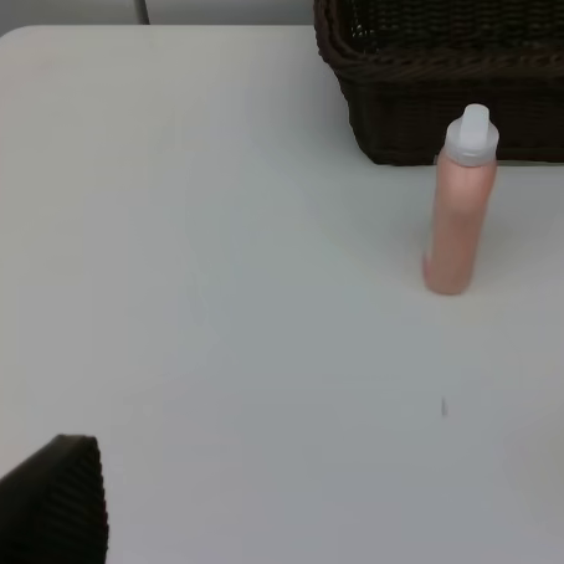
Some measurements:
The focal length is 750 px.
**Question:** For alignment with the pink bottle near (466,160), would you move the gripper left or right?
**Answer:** Right

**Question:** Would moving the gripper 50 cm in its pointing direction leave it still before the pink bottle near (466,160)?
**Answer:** No

